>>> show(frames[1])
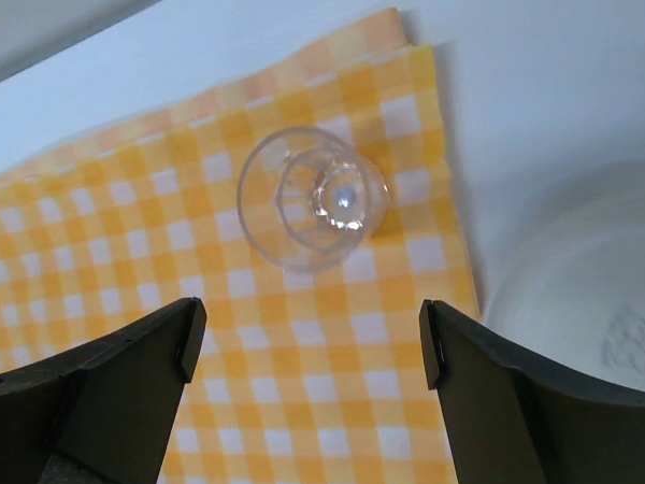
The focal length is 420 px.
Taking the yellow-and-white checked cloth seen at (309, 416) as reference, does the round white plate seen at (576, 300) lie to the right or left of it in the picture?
Right.
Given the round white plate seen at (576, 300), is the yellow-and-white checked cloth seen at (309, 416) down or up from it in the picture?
Down.
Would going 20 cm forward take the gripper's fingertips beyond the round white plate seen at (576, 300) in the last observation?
Yep.
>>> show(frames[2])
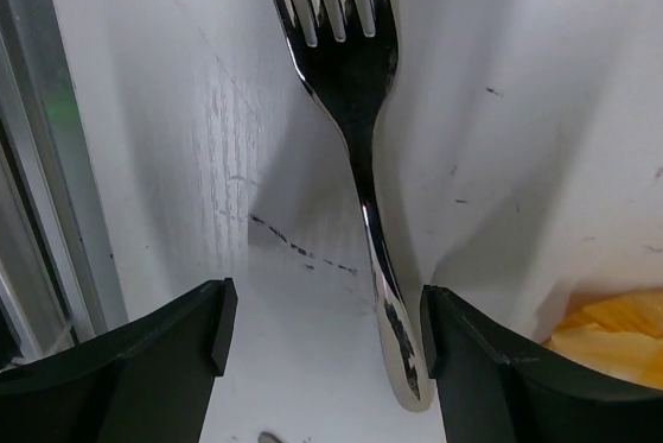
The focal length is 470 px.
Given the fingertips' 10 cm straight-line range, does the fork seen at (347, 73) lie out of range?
Nope.
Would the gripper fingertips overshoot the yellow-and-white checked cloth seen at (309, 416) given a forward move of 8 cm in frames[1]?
Yep.
